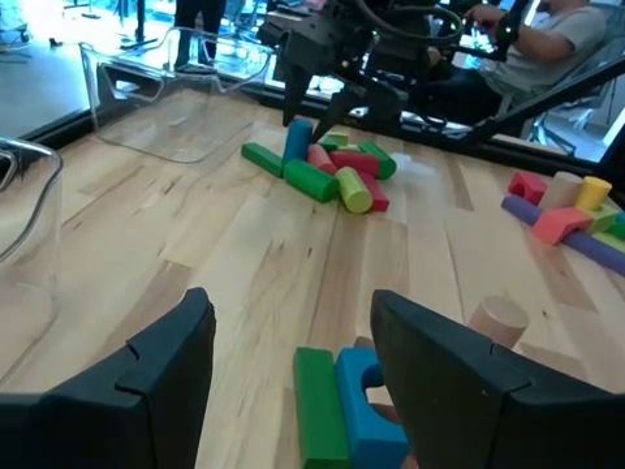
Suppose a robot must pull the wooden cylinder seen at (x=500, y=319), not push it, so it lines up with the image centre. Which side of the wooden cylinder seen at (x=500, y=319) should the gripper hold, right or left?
left
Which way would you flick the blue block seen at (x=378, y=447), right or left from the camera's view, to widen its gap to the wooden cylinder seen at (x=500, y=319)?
left
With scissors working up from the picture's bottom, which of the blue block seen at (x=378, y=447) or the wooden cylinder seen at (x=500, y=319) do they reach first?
the blue block
